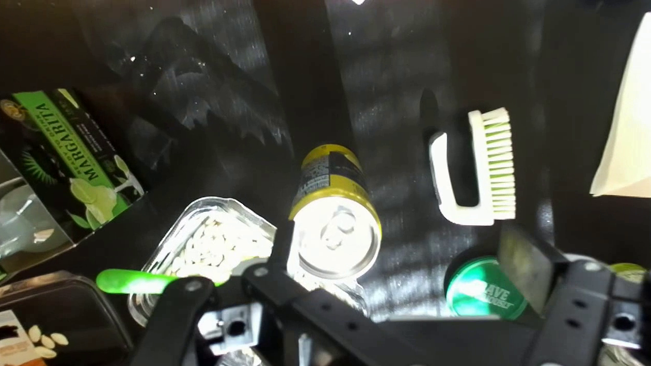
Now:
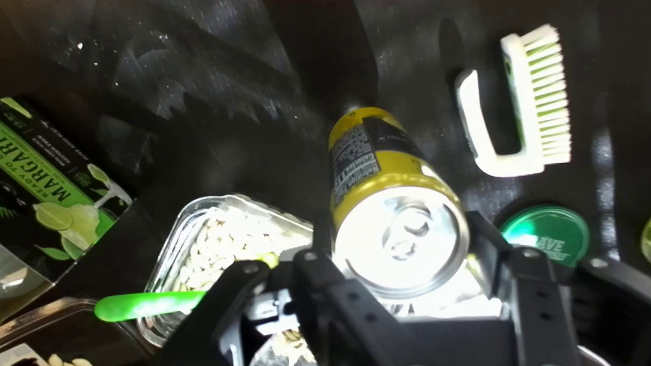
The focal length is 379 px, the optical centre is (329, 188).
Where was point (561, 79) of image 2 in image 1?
[510, 151]
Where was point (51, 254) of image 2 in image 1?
[77, 221]
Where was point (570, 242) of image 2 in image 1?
[514, 293]
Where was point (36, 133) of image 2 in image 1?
[80, 121]
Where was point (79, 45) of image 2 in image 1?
[132, 58]
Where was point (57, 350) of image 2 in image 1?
[38, 321]
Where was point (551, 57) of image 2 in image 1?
[502, 132]
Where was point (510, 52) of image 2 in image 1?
[472, 124]
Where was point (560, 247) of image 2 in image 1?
[506, 296]
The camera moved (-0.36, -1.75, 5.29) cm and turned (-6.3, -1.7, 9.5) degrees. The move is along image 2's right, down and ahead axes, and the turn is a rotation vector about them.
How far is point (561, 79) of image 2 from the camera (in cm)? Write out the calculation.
Match in image 1: (510, 151)
Lens distortion: small
With the camera's turn undone = (510, 151) rotated by (6.3, 1.7, -9.5) degrees = (516, 76)
Disparity in x = 516 - 561 = -45 px
Pixels from centre = 516 - 329 = 187 px
Depth = (focal length * move right - pixels from centre * move ahead) / disparity = (379 * (-0.36) - 187 * 5.29) / (-45) = (-136.44 - 989.23) / (-45) = -1125.67 / (-45) = 25.0 cm
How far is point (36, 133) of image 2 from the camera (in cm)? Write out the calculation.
Match in image 1: (80, 121)
Lens distortion: small
With the camera's turn undone = (80, 121) rotated by (6.3, 1.7, -9.5) degrees = (80, 121)
Disparity in x = 80 - 36 = 44 px
Pixels from centre = 80 - 329 = -249 px
Depth = (focal length * move right - pixels from centre * move ahead) / disparity = (379 * (-0.36) - (-249) * 5.29) / 44 = (-136.44 - (-1317.21)) / 44 = 1180.77 / 44 = 26.8 cm
